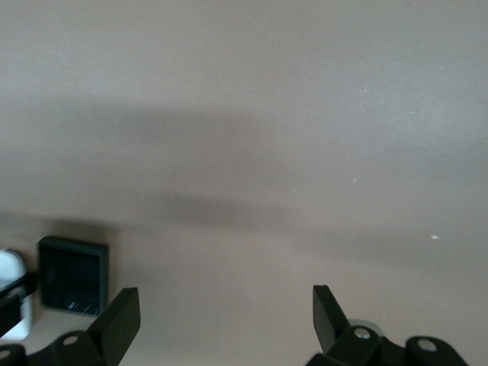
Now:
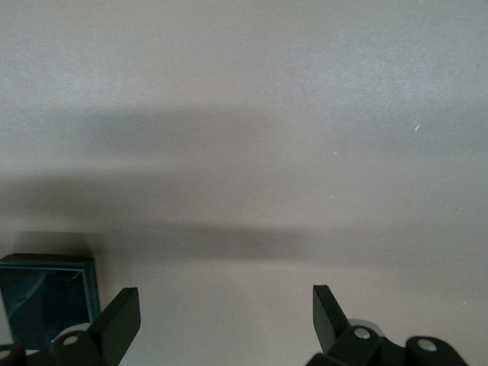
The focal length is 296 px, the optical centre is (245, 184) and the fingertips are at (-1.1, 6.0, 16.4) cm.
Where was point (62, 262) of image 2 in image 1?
[85, 246]
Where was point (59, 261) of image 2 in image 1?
[83, 245]
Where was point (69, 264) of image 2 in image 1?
[90, 248]
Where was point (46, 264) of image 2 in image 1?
[72, 247]
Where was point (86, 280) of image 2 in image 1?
[102, 265]
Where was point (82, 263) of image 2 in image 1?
[100, 249]
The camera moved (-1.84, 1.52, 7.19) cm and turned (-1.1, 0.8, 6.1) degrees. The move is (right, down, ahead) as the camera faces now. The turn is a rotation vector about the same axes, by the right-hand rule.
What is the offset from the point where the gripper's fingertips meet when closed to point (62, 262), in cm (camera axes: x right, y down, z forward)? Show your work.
In image 1: (85, 246)
Lens distortion: small
Corrected for the turn = (85, 246) rotated by (1.1, -0.8, -6.1) degrees = (88, 257)
Disparity in x = 88 - 62 = 26 px
Pixels from centre = 88 - 245 = -157 px
Depth = (focal length · move right - pixels from centre · move ahead) / disparity = (296 · (-1.84) - (-157) · 7.19) / 26 = (-544.64 - (-1128.83)) / 26 = 584.19 / 26 = 22.5 cm
Right of the camera ≈ -14.1 cm
Down from the camera ≈ 6.0 cm
From the fingertips = (right, down, depth) - fingertips = (-14.1, 6.0, 22.5) - (-1.1, 6.0, 16.4) = (-13.0, 0.0, 6.1) cm
Would closing now pinch that exact spot? no
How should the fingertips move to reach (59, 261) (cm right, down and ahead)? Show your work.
In image 1: (83, 245)
Lens distortion: small
Corrected for the turn = (83, 245) rotated by (1.1, -0.8, -6.1) degrees = (85, 257)
Disparity in x = 85 - 59 = 26 px
Pixels from centre = 85 - 245 = -160 px
Depth = (focal length · move right - pixels from centre · move ahead) / disparity = (296 · (-1.84) - (-160) · 7.19) / 26 = (-544.64 - (-1150.4)) / 26 = 605.76 / 26 = 23.3 cm
Right of the camera ≈ -14.8 cm
Down from the camera ≈ 6.1 cm
From the fingertips = (right, down, depth) - fingertips = (-14.8, 6.1, 23.3) - (-1.1, 6.0, 16.4) = (-13.7, 0.1, 6.9) cm
Would closing now pinch that exact spot? no
